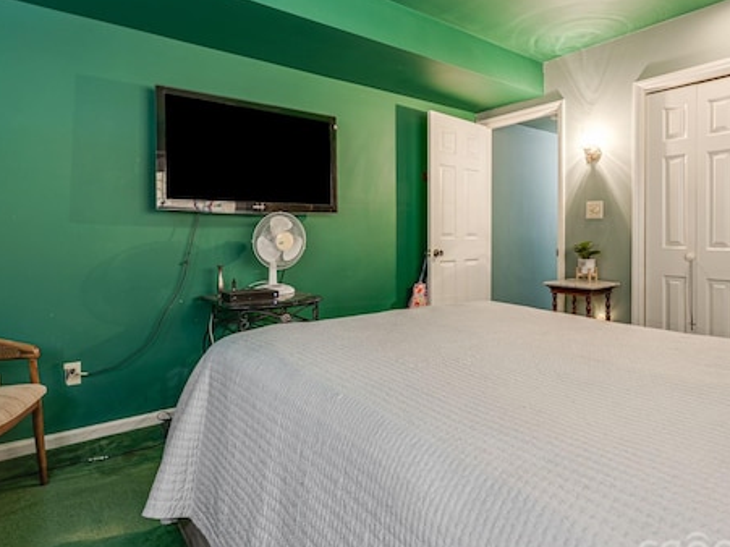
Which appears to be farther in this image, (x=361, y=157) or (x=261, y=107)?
(x=361, y=157)

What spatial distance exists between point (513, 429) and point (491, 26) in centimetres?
300

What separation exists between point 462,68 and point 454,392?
2709 millimetres

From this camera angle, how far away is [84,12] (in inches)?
98.8

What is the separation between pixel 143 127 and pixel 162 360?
1.37 meters

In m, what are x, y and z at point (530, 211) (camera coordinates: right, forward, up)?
(1.89, 5.11, 0.71)

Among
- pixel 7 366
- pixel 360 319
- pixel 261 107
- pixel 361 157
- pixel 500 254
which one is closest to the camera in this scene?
pixel 360 319

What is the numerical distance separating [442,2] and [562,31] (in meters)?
0.98

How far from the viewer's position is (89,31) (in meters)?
2.60

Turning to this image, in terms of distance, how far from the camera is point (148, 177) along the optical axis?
2.81 meters

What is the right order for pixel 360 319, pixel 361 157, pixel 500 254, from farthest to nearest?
1. pixel 500 254
2. pixel 361 157
3. pixel 360 319

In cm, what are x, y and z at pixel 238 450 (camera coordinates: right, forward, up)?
(-34, 136, -49)

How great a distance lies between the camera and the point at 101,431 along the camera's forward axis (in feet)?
9.01

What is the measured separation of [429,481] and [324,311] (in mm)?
2763

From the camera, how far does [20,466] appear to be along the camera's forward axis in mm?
2424

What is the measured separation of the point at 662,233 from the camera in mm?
3049

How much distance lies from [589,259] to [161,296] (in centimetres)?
297

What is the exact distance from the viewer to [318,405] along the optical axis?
3.70 feet

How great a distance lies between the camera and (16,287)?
99.1 inches

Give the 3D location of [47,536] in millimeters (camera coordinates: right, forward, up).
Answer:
(-1145, 1862, -953)

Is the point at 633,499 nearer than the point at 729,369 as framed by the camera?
Yes

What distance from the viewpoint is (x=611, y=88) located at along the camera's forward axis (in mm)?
3256

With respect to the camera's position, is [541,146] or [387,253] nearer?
[387,253]
